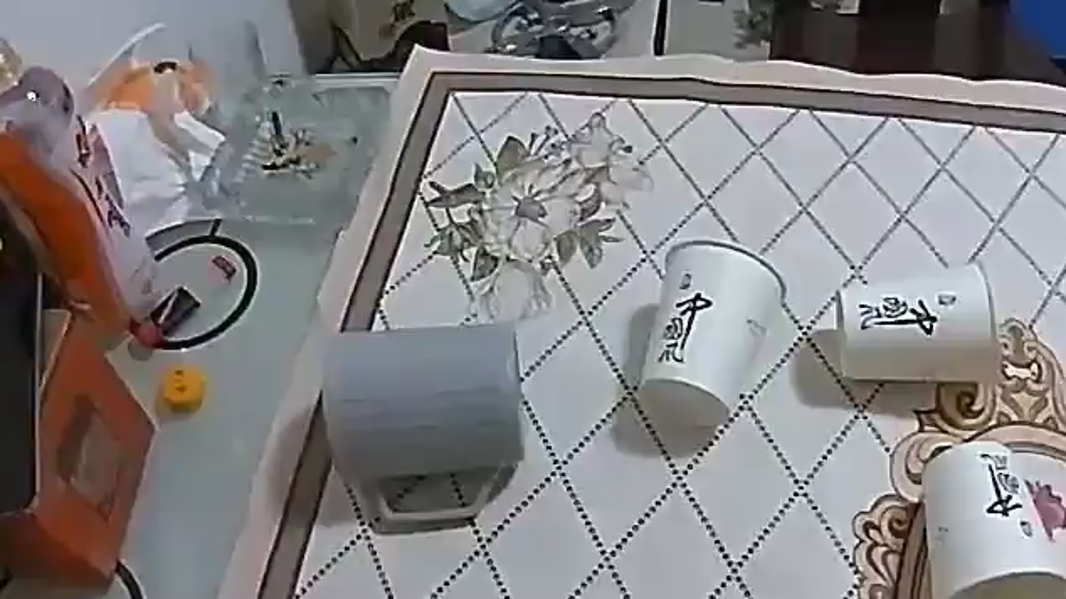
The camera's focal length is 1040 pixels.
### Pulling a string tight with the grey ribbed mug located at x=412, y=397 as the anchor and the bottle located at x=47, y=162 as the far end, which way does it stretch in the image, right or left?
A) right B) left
B

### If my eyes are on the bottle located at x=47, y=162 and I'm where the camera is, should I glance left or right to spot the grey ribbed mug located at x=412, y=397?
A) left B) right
B

